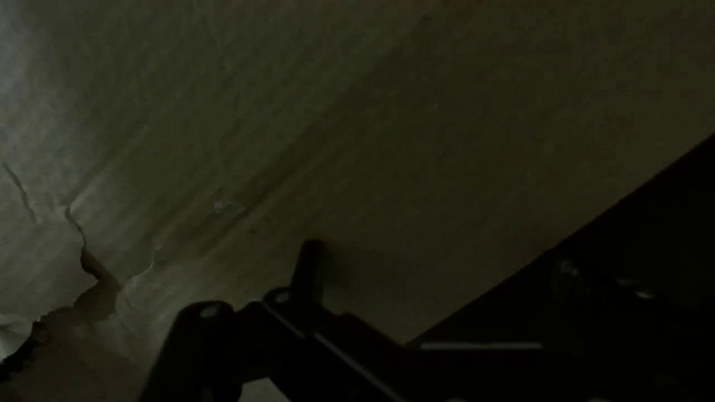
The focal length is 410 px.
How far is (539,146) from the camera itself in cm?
15.1

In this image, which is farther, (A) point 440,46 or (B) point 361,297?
(B) point 361,297

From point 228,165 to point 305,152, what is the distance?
0.03 m

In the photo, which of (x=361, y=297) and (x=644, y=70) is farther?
(x=361, y=297)

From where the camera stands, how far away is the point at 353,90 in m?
0.15

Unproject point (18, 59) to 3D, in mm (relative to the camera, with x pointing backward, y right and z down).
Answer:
(-153, -127, -53)

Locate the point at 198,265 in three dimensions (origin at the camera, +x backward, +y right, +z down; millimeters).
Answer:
(-177, -70, 27)

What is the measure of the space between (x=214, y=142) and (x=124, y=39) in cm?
4.7

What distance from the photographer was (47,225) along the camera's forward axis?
0.17 m

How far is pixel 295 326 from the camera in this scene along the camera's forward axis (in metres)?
0.10

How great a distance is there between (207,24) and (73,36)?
0.05 meters

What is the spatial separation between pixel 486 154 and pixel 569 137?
3.0cm

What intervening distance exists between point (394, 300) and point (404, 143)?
0.07m

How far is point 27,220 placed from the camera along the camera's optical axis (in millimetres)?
173

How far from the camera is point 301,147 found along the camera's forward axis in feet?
0.52

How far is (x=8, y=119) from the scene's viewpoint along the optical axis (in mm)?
160

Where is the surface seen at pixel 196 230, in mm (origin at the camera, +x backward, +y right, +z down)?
(-172, -68, 12)

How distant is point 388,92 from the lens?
0.15m

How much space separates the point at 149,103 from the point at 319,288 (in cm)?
9.5

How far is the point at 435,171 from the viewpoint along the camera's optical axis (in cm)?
15.7
